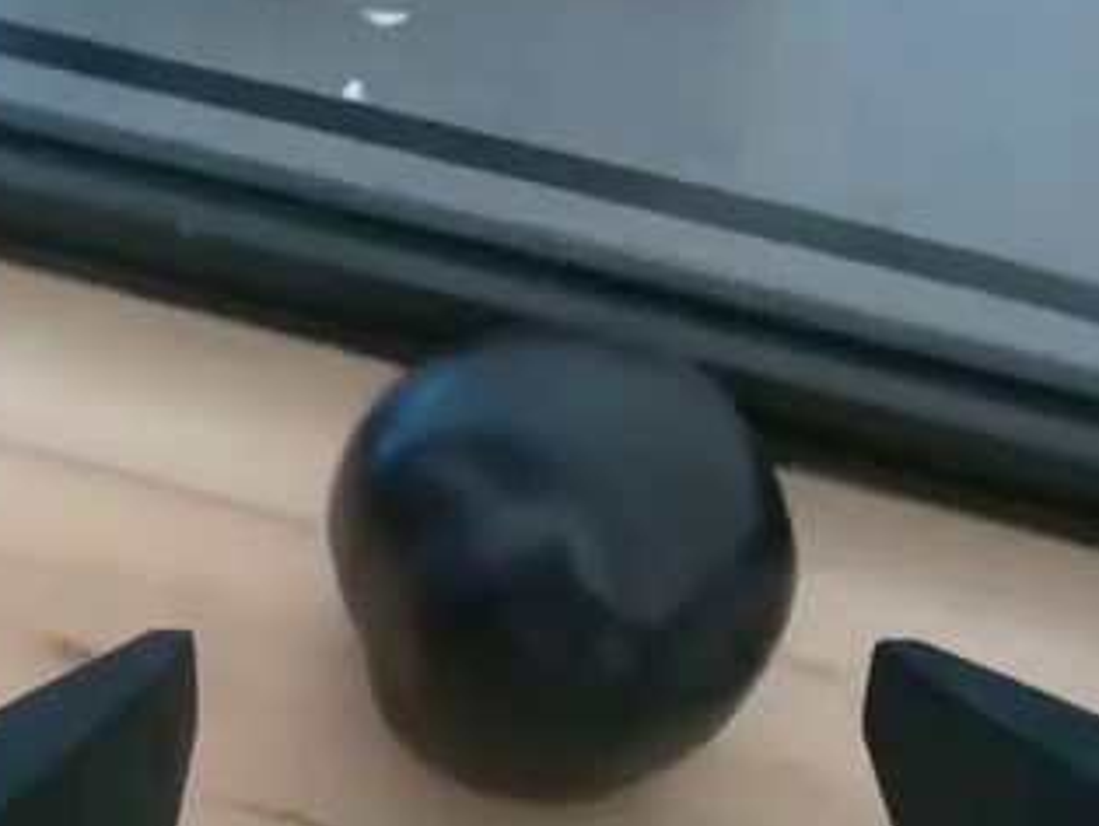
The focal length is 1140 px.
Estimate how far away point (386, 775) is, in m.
0.152
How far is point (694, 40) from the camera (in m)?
1.651
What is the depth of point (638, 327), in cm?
18.2
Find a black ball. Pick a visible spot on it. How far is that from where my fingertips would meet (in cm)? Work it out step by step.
Where the fingertips would meet: pixel (557, 676), depth ≈ 10.9 cm
Black ball: pixel (565, 561), depth ≈ 12.2 cm
Forward = object depth - fingertip depth = 12.2 - 10.9 = 1.3 cm
Right of the fingertips ≈ 0.2 cm
Down from the fingertips ≈ -1.0 cm
Straight-line distance = sqrt(forward^2 + right^2 + down^2) = sqrt(1.3^2 + 0.2^2 + (-1.0)^2) = 1.7 cm
